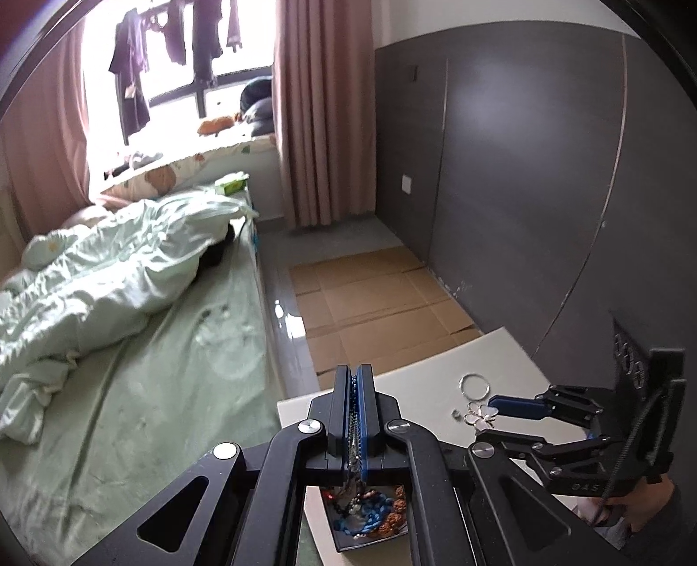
A straight line from the surface at [307, 238] to the surface at [464, 356] would be 138.8 centimeters long.
A straight line from the surface at [280, 342] to the surface at [277, 237] would be 87.1 centimeters long.
A straight line from the surface at [531, 339] to the surface at [191, 163] would be 189.3 centimeters long.
Along the camera's viewing axis, the surface at [280, 342] is 104.3 centimeters out.
The surface at [307, 238] appears at a camera distance of 168.2 centimeters.
The range offset of the surface at [277, 237] beyond the surface at [464, 356] is 127.4 centimeters.
The surface at [191, 163] appears at a camera distance of 131.8 centimeters.
In camera coordinates, the surface at [531, 339] has a depth of 76.9 centimeters.
